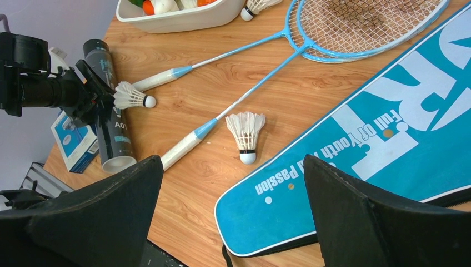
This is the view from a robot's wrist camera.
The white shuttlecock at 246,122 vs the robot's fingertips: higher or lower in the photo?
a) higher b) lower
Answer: a) higher
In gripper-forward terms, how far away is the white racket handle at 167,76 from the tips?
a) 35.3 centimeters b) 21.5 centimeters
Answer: a) 35.3 centimeters
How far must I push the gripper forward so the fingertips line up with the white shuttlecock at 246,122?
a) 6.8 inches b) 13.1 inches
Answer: a) 6.8 inches
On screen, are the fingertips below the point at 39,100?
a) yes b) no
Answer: a) yes
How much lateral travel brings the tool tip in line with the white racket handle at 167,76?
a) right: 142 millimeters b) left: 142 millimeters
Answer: b) left: 142 millimeters
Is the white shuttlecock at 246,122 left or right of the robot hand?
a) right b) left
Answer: a) right
